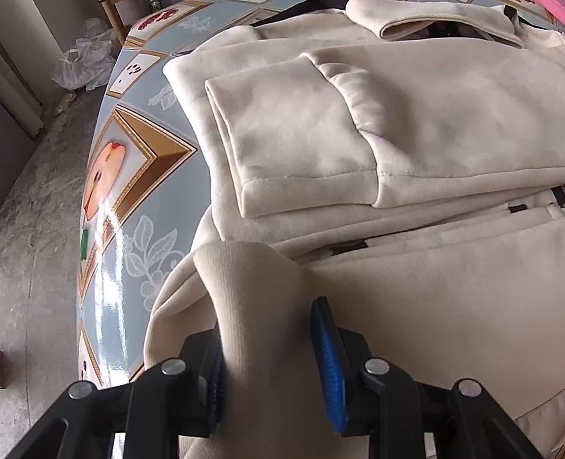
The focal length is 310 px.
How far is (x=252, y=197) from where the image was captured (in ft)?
0.431

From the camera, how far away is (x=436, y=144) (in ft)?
0.510

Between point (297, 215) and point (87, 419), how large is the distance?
0.112m

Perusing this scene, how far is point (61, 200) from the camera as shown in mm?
818

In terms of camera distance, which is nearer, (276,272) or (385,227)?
(276,272)

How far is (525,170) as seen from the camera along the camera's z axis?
0.430 feet

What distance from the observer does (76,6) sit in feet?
3.253

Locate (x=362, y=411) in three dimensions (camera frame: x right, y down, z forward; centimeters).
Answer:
(2.0, 4.5, 6.5)

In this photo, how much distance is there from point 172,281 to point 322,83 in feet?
0.445

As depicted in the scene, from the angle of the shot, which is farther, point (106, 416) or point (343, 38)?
point (343, 38)

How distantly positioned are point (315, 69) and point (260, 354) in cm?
16.3

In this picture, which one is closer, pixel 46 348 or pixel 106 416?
pixel 106 416

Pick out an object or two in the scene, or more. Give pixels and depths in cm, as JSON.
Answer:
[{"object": "fruit-print cloth", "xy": [128, 176], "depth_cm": 19.0}, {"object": "large cream zip-up jacket", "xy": [445, 111], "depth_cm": 17.3}]

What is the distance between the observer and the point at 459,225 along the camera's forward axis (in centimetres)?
13.5

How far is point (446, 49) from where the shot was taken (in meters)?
0.199

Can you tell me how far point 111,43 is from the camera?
1.088m

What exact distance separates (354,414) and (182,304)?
0.081 meters

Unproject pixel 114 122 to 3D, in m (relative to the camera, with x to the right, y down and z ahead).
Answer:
(-0.146, -0.094, 0.232)
